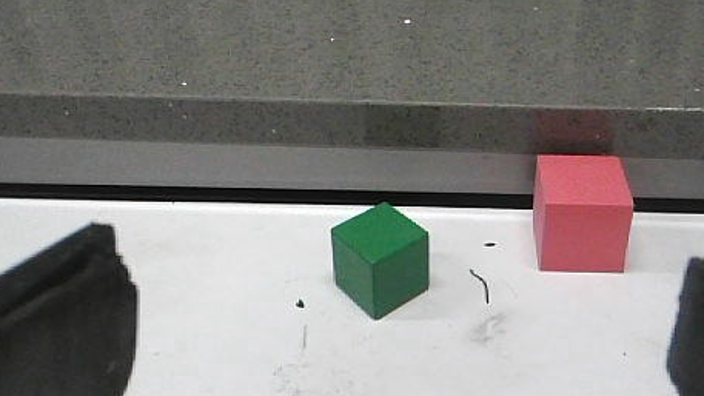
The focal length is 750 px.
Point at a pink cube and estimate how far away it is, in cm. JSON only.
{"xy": [583, 196], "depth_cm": 51.0}
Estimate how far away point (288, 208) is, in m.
0.599
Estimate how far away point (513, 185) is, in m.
0.589
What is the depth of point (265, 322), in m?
0.495
